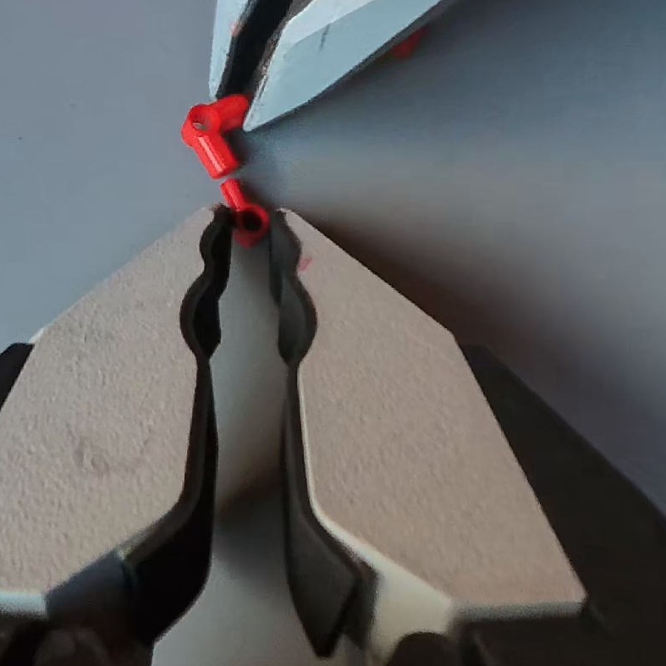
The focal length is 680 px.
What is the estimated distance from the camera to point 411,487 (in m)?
0.078

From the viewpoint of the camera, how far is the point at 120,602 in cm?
6.8

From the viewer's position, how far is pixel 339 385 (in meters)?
0.090

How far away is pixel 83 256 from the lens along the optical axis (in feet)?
0.474

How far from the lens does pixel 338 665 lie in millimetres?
142

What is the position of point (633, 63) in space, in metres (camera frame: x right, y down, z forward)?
(0.076, -0.071, 0.183)

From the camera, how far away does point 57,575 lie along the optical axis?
2.56 inches

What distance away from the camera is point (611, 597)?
0.071 metres

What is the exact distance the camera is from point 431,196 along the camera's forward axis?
16.5 centimetres

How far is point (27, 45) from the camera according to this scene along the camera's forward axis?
0.150 metres
